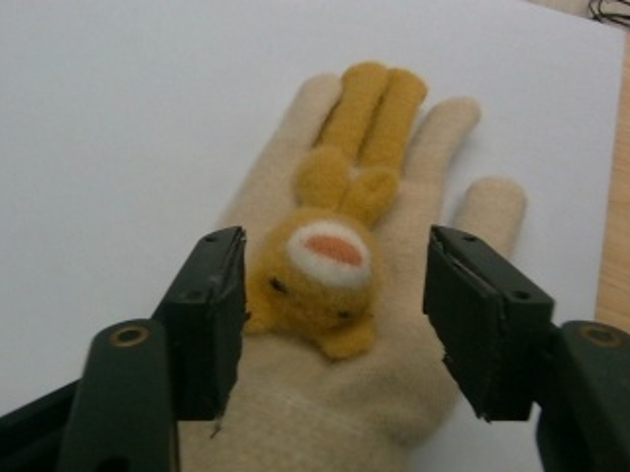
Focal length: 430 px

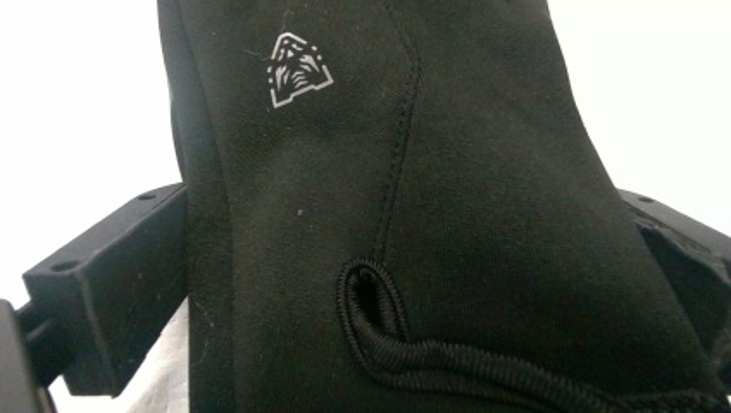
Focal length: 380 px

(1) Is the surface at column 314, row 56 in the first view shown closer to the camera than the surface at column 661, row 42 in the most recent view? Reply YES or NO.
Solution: NO.
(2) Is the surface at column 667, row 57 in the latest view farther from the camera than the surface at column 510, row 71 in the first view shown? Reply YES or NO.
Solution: NO.
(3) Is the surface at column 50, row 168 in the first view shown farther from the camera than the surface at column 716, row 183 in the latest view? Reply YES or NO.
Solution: YES.
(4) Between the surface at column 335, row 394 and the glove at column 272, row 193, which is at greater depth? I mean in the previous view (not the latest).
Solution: glove at column 272, row 193
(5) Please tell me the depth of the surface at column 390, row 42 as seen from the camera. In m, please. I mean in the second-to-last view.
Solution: 0.236
